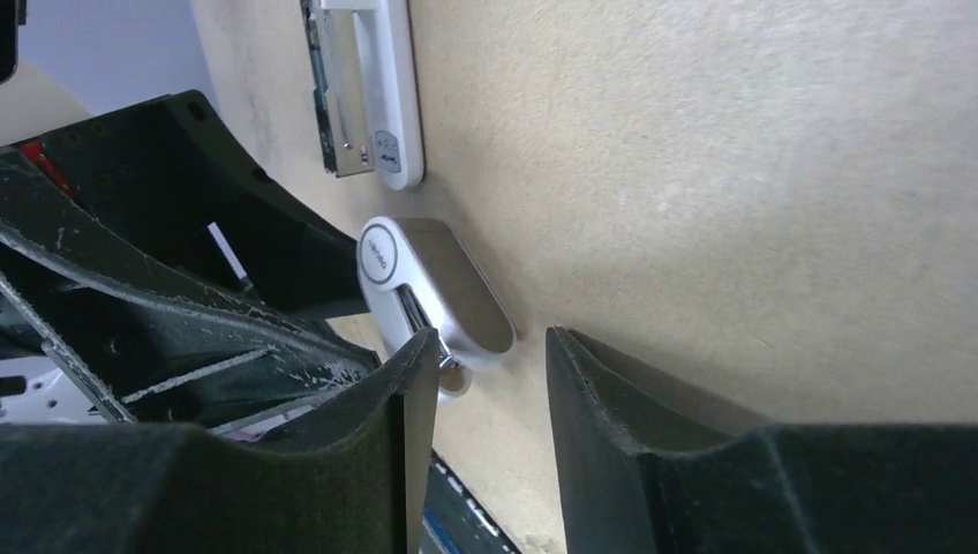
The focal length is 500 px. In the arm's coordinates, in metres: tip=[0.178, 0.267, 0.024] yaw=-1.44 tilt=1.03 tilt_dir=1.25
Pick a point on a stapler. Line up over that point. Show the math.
Stapler: pixel (422, 283)
Going straight down, the gripper lands at: (538, 319)
Gap right in the picture ~ -0.026 m
Gap up in the picture ~ 0.008 m
Picture right, in the arm's axes = (cos(yaw), sin(yaw)) = (cos(-1.44), sin(-1.44)) = (0.130, -0.991)
Picture up, in the arm's axes = (-sin(yaw), cos(yaw)) = (0.991, 0.130)
Move = gap right * picture right + gap up * picture up = -0.026 * (0.130, -0.991) + 0.008 * (0.991, 0.130) = (0.005, 0.027) m
Target = tip + move = (0.178, 0.267) + (0.005, 0.027) = (0.183, 0.294) m
Length of the move = sqrt(0.005**2 + 0.027**2) = 0.027 m
Lined up before the move (within 0.02 m)? 0.027 >= 0.02, so no
